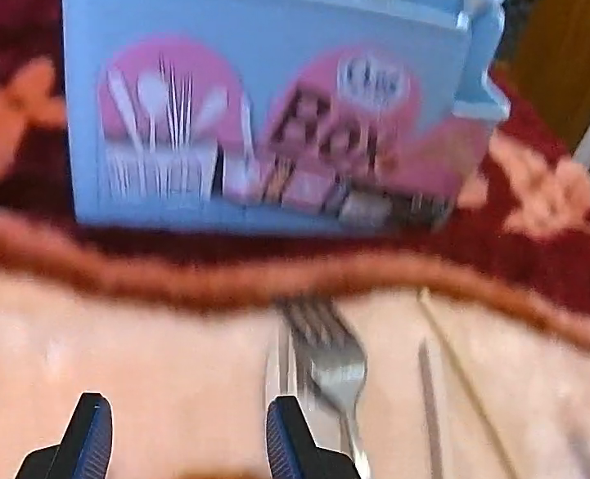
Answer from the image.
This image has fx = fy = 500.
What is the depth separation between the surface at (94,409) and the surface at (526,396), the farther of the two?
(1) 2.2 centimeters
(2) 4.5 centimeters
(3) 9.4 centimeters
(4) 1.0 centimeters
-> 3
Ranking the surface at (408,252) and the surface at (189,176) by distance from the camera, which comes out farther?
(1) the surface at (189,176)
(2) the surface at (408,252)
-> 2
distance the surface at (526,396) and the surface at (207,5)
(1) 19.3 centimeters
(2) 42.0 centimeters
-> 1
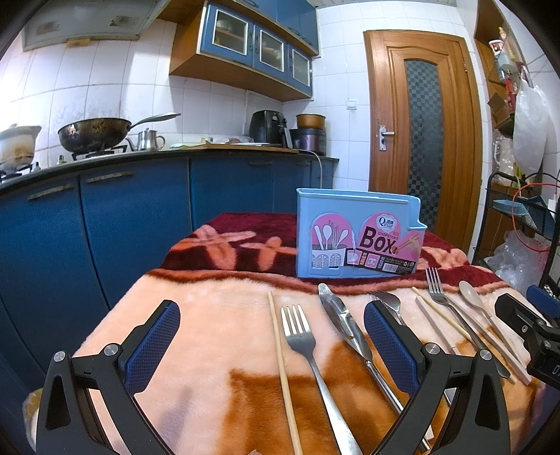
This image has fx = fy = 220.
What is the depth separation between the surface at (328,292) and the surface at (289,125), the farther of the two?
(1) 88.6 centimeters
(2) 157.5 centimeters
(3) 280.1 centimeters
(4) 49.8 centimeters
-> 2
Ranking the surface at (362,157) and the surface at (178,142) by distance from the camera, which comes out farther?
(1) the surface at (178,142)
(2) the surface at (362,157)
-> 2
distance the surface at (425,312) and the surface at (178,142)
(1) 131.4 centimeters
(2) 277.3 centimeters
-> 1
